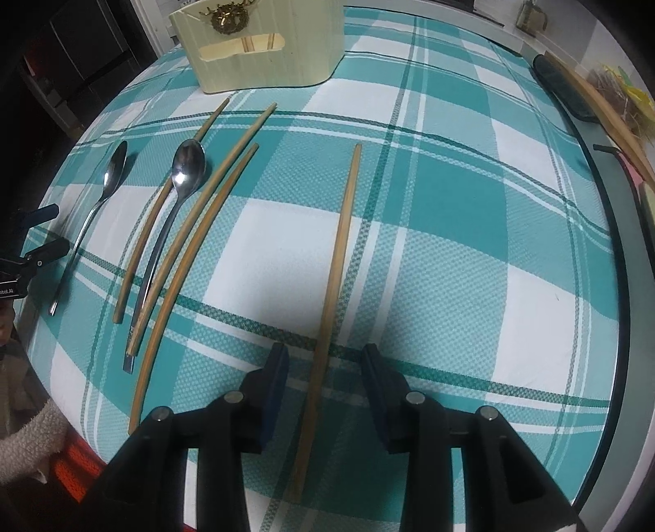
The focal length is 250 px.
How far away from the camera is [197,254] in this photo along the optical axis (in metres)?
0.149

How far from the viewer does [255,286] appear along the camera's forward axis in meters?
0.140

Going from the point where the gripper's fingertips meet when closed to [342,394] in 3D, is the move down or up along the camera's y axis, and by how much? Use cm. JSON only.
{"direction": "down", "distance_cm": 2.1}

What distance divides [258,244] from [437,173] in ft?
0.437

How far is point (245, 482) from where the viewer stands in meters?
0.106

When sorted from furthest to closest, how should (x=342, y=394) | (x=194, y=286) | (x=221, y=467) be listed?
(x=194, y=286)
(x=342, y=394)
(x=221, y=467)

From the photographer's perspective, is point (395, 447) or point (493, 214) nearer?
point (395, 447)

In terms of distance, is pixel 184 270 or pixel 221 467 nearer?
pixel 221 467

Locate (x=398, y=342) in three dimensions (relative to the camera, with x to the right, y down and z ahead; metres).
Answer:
(0.039, 0.031, 0.126)

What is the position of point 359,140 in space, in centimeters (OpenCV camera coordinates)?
(2.7, -10.8, 16.7)

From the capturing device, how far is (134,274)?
0.147 m

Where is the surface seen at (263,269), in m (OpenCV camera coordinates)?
(-0.035, -0.007, 0.142)

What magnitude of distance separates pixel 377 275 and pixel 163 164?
210 mm

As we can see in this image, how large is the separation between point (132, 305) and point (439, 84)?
36.1 cm

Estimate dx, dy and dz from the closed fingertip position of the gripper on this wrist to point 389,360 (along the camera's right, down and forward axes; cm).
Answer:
(3.3, 0.4, -0.6)

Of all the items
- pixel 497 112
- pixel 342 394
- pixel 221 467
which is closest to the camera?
pixel 221 467

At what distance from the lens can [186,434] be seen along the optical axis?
64mm

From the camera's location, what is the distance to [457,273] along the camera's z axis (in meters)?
0.133

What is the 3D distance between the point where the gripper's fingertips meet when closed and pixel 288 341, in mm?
20

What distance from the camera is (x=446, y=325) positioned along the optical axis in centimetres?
12.6

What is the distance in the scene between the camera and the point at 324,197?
15.3cm

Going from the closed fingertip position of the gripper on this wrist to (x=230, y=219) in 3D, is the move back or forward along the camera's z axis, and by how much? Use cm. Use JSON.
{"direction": "forward", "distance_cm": 2.5}

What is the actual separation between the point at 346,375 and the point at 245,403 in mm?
63

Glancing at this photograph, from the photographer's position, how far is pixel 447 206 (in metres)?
0.146

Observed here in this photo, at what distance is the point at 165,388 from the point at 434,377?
0.158m

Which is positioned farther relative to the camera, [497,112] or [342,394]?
[497,112]
